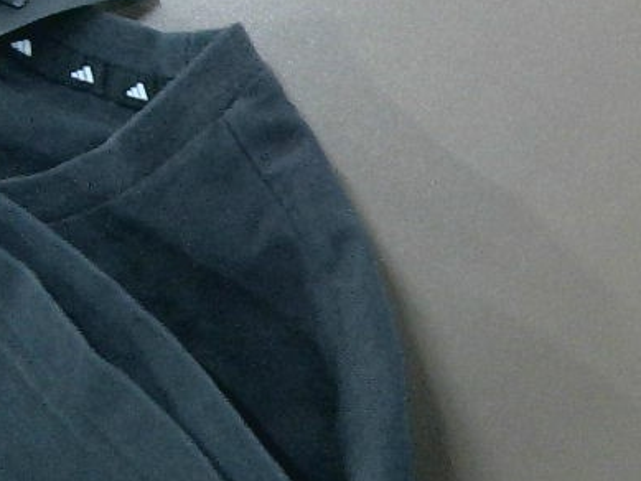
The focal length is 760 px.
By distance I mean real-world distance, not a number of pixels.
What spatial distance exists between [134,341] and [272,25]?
98 mm

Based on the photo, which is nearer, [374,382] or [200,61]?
[374,382]

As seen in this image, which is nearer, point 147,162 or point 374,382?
point 374,382

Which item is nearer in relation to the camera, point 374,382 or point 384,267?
point 374,382

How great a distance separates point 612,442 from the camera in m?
0.198

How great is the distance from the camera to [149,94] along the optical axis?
8.39 inches

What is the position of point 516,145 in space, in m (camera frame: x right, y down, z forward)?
(0.053, -0.026, 0.208)

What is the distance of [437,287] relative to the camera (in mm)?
207

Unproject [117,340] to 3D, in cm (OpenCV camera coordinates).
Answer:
(-5.3, 2.6, 19.9)

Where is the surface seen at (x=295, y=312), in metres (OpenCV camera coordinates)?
(-0.007, 0.019, 0.202)

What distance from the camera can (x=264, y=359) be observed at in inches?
7.91

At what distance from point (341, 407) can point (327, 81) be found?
90 millimetres

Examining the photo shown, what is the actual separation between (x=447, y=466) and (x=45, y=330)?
0.111m

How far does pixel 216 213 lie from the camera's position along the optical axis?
20.7cm

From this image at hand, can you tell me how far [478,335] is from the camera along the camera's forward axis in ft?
0.672

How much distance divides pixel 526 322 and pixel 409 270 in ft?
0.109

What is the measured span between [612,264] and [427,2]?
8.8 centimetres

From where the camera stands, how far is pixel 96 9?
219 millimetres

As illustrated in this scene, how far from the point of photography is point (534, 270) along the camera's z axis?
0.204 meters

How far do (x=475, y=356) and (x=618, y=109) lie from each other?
77mm

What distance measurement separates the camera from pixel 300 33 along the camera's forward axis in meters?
0.218
